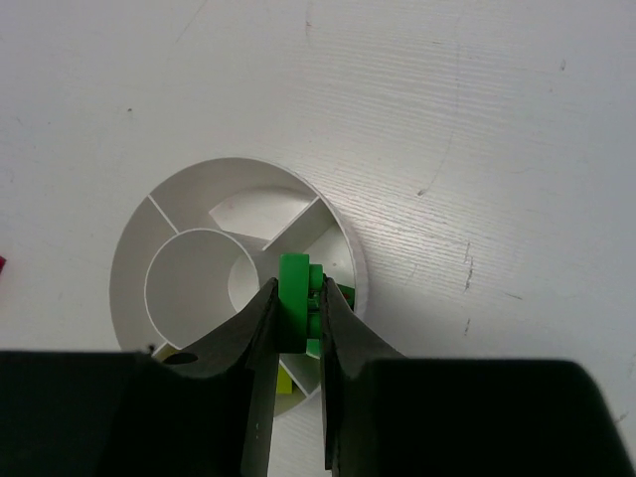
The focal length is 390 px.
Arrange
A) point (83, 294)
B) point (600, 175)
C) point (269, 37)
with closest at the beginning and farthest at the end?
point (600, 175), point (269, 37), point (83, 294)

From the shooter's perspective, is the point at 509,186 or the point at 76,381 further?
the point at 509,186

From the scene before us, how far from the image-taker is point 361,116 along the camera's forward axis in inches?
11.80

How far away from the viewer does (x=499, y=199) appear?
10.76 inches

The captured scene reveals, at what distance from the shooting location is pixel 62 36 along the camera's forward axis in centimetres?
37.1

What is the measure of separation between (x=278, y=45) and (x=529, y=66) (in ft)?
0.631

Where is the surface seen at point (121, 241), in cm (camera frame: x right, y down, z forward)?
(-11.6, -0.1, 22.9)

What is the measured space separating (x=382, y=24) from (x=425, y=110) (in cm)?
7.9

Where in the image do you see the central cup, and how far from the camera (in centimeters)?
(190, 283), 22.5 centimeters

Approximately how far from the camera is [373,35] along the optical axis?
0.302 meters

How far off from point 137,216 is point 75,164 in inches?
7.17

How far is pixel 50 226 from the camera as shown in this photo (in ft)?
1.172

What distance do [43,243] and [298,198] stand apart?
255mm

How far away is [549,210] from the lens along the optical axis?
0.872 ft

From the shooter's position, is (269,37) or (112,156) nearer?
(269,37)

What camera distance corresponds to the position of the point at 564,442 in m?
0.030

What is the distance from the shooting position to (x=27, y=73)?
37.7 cm

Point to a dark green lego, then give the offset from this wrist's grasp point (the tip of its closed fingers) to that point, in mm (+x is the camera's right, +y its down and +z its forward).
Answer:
[295, 286], offset (-1, -2, -20)

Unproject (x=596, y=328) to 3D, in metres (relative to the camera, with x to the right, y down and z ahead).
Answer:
(0.184, 0.056, 0.254)
